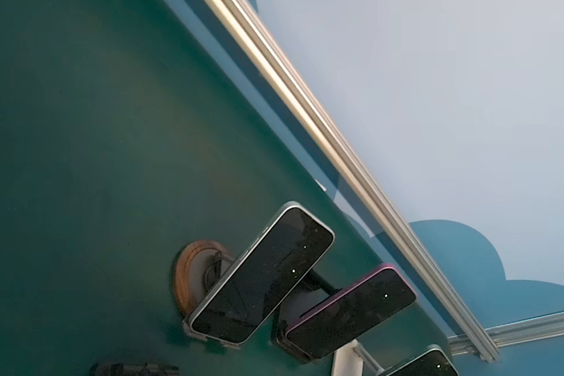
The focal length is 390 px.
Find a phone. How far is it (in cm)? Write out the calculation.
Pixel: (295, 239)
Endpoints: (210, 338), (315, 216)
Apparent size = √((315 − 210)² + (338 − 216)²) = 161 px
Physical size ≈ 14.4 cm
Distance = focal length × physical size ÷ apparent size = 390 × 14.4 ÷ 161 = 34.9 cm
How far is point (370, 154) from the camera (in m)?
0.60
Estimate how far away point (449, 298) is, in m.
0.76
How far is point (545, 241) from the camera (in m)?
0.68
